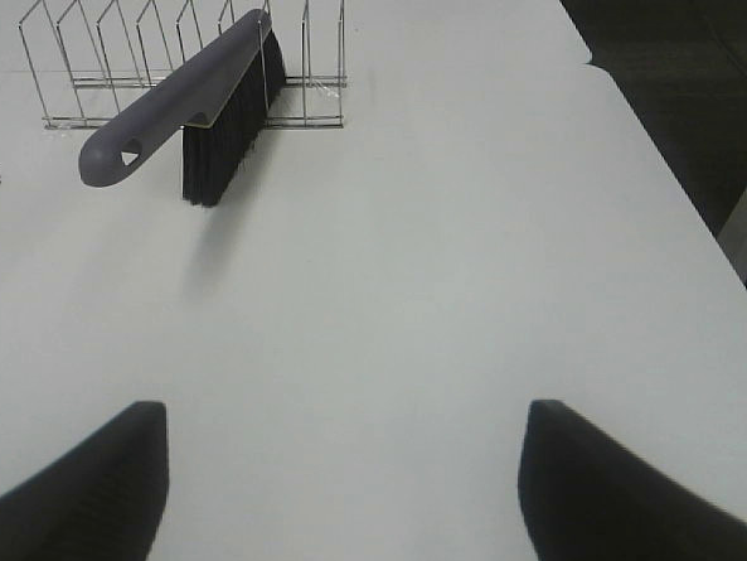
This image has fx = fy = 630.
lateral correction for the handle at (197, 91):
left
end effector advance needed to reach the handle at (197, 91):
15.4 in
